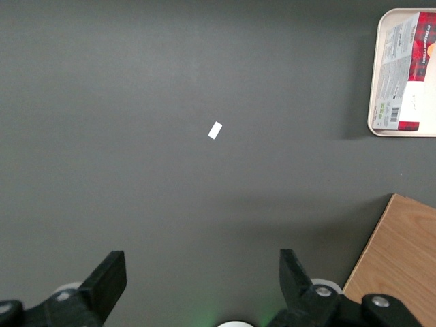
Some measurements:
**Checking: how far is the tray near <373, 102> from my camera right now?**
approximately 59.4 cm

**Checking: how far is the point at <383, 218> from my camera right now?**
approximately 62.6 cm

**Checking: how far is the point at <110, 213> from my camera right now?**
approximately 65.3 cm

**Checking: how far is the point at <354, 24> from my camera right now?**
approximately 56.8 cm

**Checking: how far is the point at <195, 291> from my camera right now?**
approximately 68.4 cm

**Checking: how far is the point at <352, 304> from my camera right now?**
approximately 10.2 cm

